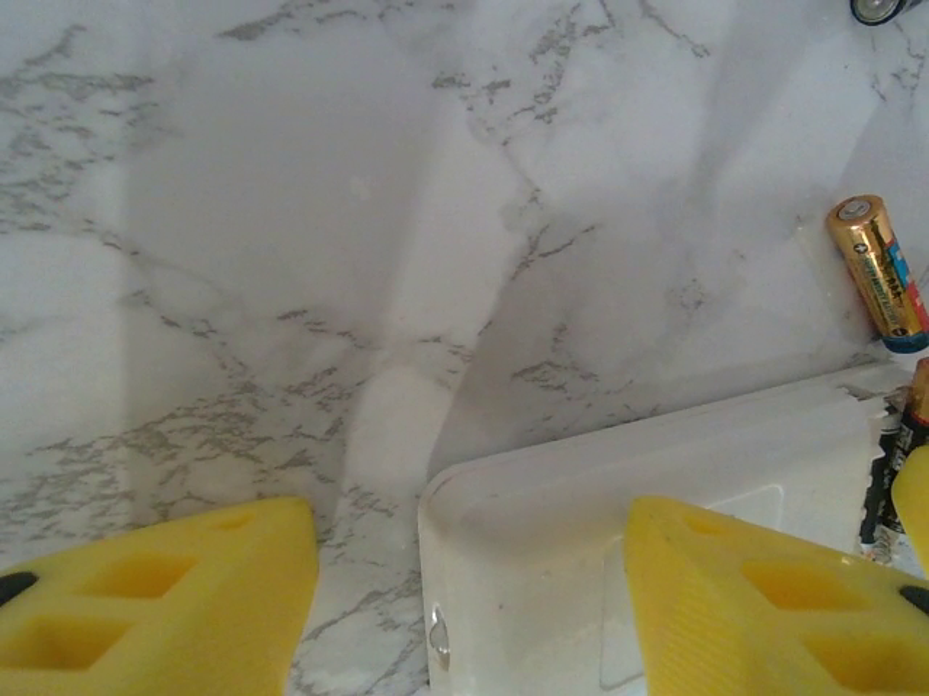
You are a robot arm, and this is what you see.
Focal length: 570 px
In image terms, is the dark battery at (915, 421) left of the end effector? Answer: Nope
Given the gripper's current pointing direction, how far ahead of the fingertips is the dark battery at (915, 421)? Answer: 3.4 centimetres in the pointing direction.
